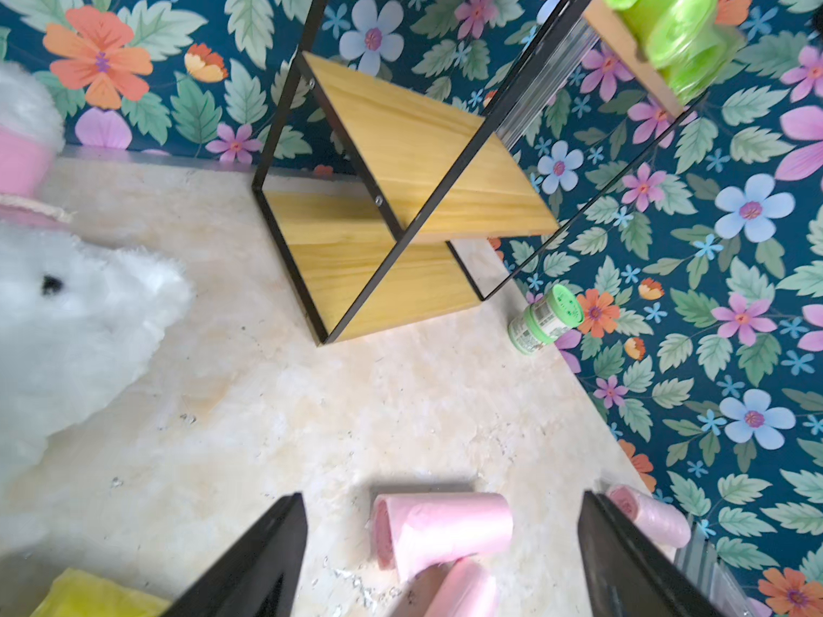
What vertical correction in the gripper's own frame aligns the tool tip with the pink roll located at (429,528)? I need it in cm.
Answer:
The gripper's vertical error to the pink roll located at (429,528), expressed in its own frame, is 20.6 centimeters down.
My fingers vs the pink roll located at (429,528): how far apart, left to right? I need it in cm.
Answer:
1.7 centimeters left, more or less.
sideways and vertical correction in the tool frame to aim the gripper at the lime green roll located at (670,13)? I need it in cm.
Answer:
Move the gripper 13.8 centimeters right and 13.9 centimeters up.
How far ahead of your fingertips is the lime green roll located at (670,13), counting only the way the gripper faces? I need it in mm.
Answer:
216 millimeters forward.
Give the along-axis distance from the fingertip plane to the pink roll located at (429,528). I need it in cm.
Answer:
The pink roll located at (429,528): 13.2 centimeters.
